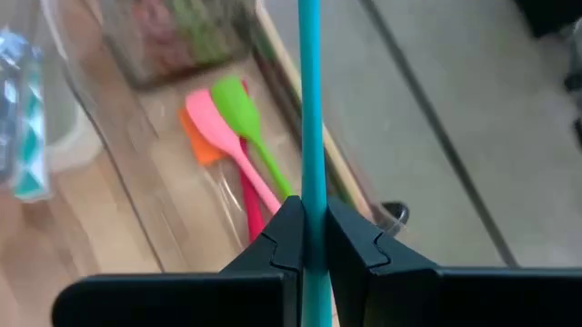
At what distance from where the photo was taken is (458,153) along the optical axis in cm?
124.6

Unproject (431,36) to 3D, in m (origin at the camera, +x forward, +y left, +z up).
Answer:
(1.365, -0.662, 0.580)

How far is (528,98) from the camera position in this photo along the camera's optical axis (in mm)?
1456

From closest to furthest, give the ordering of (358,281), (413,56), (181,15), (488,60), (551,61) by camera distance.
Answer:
(358,281), (181,15), (413,56), (488,60), (551,61)

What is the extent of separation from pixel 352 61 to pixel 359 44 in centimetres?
9.5

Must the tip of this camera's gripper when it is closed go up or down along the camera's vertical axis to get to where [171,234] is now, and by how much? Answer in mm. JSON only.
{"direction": "down", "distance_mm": 49}

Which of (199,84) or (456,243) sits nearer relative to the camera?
(199,84)

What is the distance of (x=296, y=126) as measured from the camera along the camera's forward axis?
32.4cm

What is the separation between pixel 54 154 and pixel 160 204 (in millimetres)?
93

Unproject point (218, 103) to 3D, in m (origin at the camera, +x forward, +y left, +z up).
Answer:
(0.302, 0.072, 0.060)

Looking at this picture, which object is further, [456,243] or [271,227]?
[456,243]

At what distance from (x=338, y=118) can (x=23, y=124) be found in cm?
97.2

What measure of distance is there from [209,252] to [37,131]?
164 mm

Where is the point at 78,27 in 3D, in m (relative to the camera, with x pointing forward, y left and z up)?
(0.282, 0.203, 0.129)

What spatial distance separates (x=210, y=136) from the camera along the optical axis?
28.9cm

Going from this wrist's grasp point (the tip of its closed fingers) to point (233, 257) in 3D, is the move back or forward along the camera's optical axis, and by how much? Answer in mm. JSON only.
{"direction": "forward", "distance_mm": 175}

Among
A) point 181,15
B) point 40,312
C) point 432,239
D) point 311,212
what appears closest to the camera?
point 311,212

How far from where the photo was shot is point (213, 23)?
287 millimetres

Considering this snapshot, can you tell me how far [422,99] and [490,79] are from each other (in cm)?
44.8

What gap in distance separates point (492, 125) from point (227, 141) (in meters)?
1.449

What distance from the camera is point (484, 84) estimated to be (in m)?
1.389

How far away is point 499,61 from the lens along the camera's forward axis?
1.458m

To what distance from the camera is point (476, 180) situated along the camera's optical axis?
123.9 centimetres

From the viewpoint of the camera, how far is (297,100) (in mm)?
321

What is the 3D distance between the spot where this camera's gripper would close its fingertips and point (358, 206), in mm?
224

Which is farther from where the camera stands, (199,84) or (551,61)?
(551,61)

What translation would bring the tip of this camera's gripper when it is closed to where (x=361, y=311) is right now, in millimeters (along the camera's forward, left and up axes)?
(-44, -6, -15)
